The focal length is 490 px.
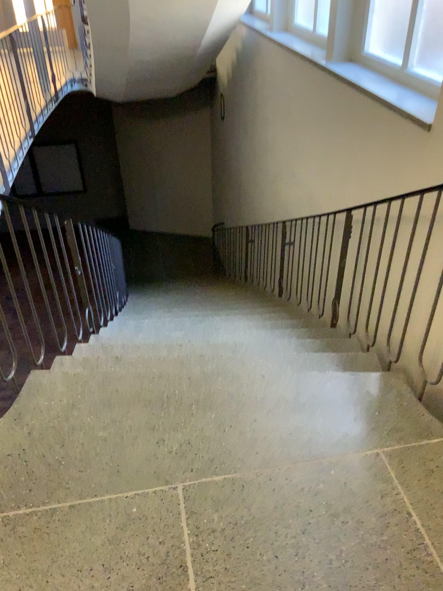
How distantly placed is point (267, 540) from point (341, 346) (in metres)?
1.40

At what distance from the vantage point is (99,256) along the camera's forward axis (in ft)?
11.8

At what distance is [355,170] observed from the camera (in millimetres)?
3250

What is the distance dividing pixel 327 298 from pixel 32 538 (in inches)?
100

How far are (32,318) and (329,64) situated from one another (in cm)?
267

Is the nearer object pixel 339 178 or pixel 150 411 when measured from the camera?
pixel 150 411

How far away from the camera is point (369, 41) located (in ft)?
11.3

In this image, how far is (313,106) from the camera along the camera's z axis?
12.6 feet

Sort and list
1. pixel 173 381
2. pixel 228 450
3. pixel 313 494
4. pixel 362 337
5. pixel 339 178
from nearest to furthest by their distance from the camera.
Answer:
pixel 313 494, pixel 228 450, pixel 173 381, pixel 362 337, pixel 339 178

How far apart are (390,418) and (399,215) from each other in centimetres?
100

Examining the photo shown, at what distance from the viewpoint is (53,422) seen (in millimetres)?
1880

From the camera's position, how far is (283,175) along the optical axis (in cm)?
461

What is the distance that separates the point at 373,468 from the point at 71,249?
1.94 m

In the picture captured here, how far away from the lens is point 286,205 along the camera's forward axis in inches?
183

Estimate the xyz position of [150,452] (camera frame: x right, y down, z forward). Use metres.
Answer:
(-0.25, 0.58, 1.76)

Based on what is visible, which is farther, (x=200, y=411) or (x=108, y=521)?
(x=200, y=411)

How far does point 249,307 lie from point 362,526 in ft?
8.36

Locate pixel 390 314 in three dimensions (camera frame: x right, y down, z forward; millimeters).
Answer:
(842, 123, 2447)

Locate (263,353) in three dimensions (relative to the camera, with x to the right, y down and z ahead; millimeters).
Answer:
(218, 329, 2525)

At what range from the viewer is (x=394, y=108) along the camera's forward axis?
8.61 feet

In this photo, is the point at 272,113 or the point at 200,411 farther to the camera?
the point at 272,113

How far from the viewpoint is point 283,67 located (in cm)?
427

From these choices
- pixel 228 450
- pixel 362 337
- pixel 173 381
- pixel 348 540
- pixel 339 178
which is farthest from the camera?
pixel 339 178
